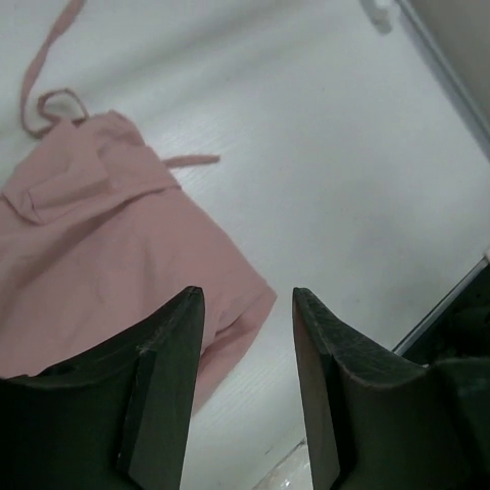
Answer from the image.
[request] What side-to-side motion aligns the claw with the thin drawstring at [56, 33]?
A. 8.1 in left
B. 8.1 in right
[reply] A
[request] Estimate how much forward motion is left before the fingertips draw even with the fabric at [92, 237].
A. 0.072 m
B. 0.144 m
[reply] B
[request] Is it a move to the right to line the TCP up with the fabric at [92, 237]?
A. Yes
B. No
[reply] B
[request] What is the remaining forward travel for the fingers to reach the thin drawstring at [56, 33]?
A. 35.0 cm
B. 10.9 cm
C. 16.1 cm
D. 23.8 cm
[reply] A
